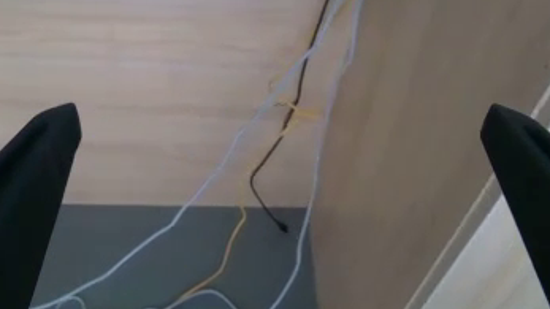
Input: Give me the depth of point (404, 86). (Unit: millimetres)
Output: 674 millimetres
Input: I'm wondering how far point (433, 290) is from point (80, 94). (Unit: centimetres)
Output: 70.0 centimetres
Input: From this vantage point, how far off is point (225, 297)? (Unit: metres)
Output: 1.088 metres
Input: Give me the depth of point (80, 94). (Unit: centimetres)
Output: 97.2 centimetres
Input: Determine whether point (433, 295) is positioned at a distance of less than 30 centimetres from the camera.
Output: no
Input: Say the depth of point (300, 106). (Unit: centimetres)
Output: 100.9 centimetres
